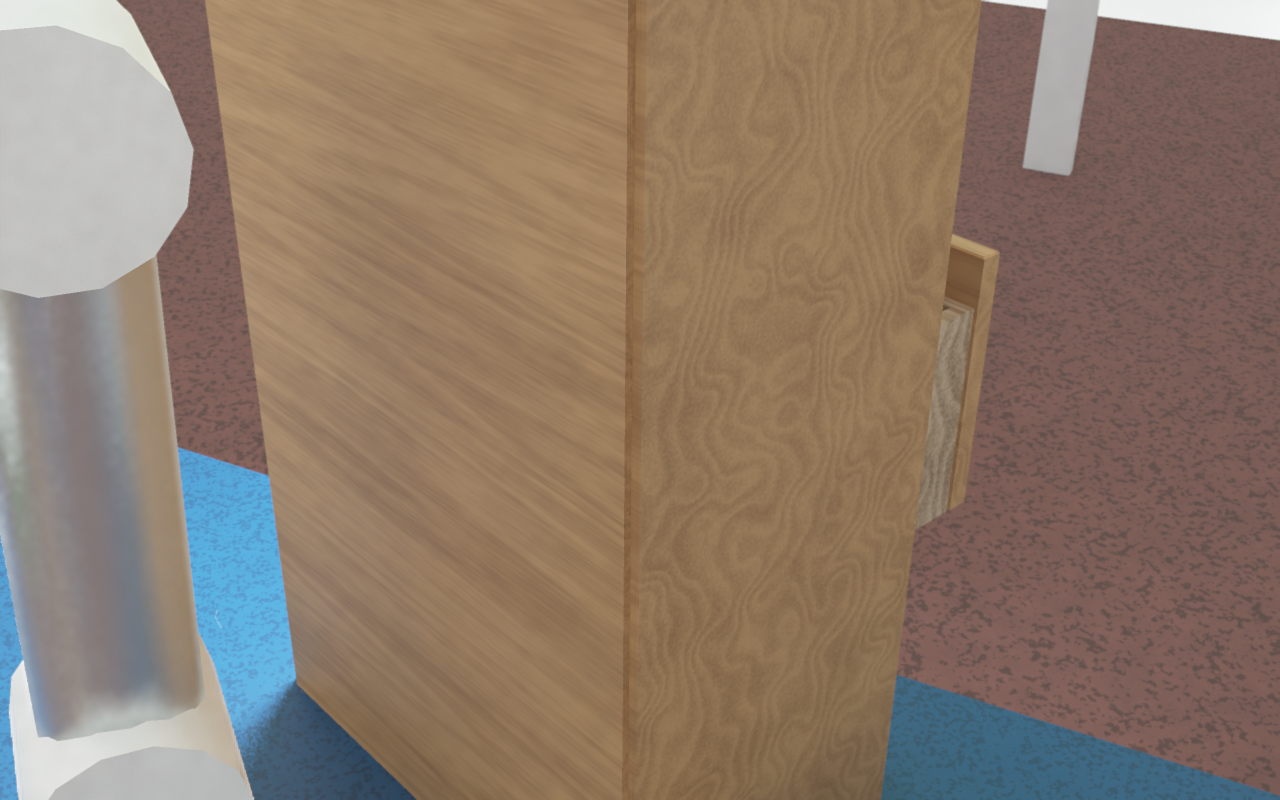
Q1. The point at (904, 445) and the point at (1000, 395): which is further from the camera?
A1. the point at (1000, 395)

Q2. Judging from the image, how far is the point at (904, 445) from the point at (1000, 395)?
A2. 2055 mm

Q3. What depth would a depth sensor at the camera report for the point at (347, 540)?
A3. 774 mm

Q4. Pick the nearer of the point at (905, 384) and the point at (386, 622).
A4. the point at (905, 384)

Q5. what is distance of the point at (1095, 730) to the camera
A5. 1915 mm

Q6. I'd like to know the distance between the point at (905, 384) and the point at (1095, 730).
A6. 1405 mm

